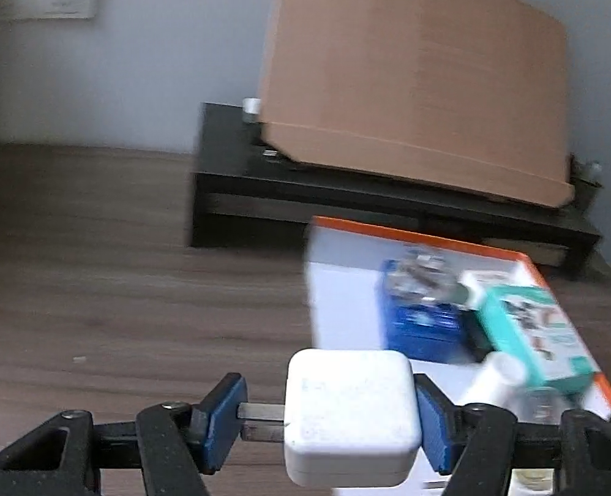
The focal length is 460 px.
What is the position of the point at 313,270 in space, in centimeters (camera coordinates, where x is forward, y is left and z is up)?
(42.7, -0.7, -2.1)

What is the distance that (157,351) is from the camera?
312 millimetres

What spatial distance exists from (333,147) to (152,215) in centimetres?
19.3

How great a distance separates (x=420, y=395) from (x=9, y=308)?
0.321 m

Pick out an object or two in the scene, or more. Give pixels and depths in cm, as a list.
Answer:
- table [55,291]: 33.2 cm

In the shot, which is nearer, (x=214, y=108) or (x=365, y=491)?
(x=365, y=491)

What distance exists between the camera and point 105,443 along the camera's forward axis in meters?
0.091

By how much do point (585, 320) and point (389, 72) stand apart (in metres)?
0.371

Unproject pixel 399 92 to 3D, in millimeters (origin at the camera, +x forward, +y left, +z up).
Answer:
(450, -96, 164)

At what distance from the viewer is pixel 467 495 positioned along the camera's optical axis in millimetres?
64

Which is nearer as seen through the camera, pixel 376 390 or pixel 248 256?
pixel 376 390

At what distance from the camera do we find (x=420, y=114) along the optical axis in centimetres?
45.7

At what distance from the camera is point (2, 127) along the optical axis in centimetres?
51.1

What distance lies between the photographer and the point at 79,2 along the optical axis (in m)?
0.444

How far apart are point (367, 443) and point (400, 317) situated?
0.782 feet

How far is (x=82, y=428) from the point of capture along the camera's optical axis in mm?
85

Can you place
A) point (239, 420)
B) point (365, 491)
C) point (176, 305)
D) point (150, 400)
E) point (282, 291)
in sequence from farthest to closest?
point (282, 291), point (176, 305), point (150, 400), point (365, 491), point (239, 420)

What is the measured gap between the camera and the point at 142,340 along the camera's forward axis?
317mm
